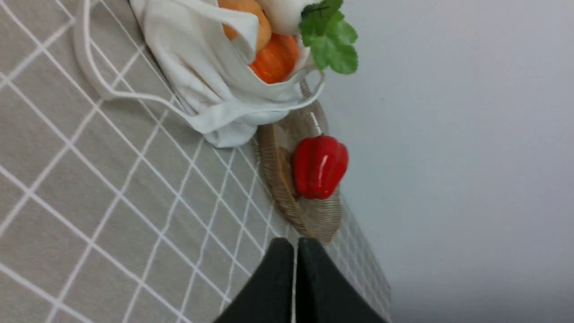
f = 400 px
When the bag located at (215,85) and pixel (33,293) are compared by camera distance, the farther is the bag located at (215,85).
